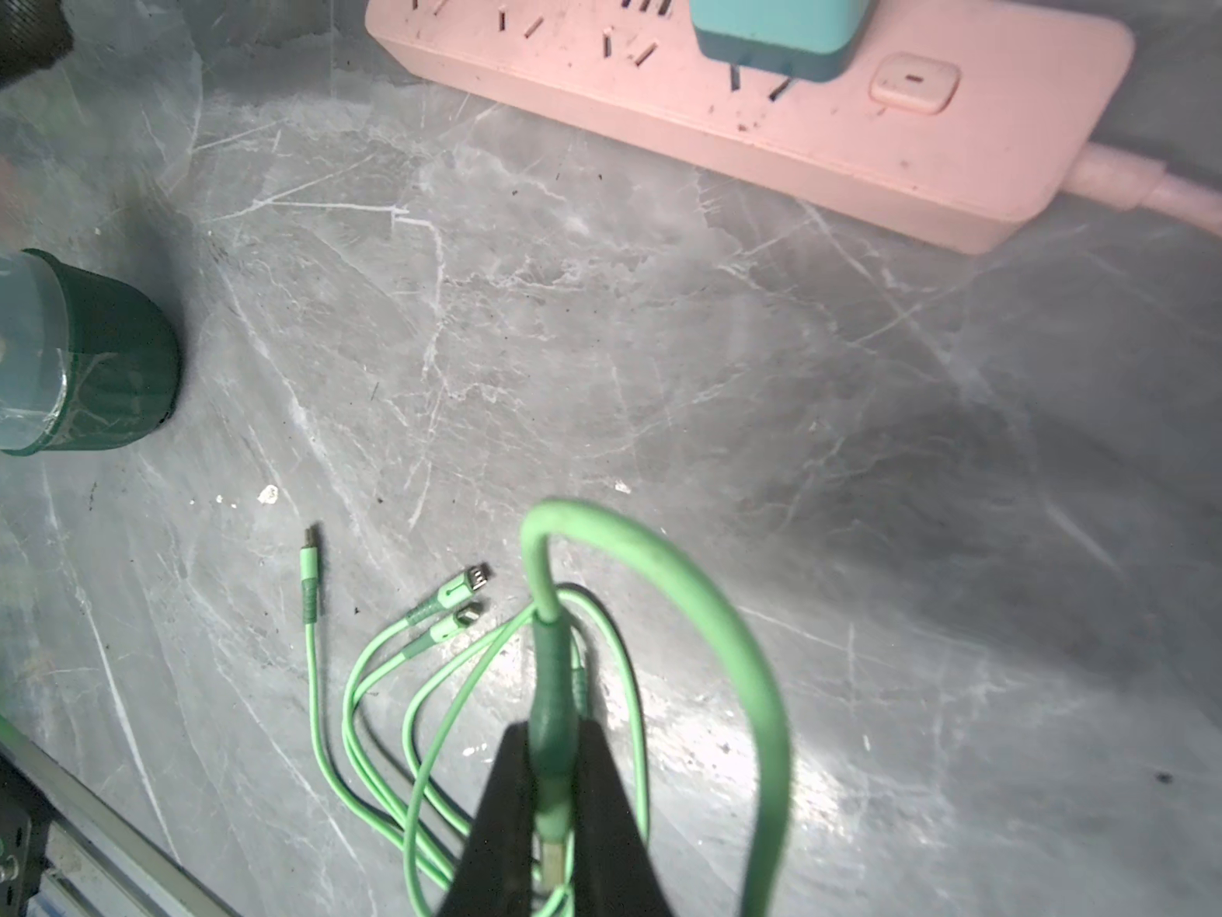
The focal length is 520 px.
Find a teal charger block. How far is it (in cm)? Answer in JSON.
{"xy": [787, 36], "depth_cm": 12.6}
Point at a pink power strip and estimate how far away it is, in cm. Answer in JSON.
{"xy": [937, 144], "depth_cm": 12.3}
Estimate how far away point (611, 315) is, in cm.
18.7
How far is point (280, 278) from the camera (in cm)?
25.6
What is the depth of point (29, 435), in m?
0.239
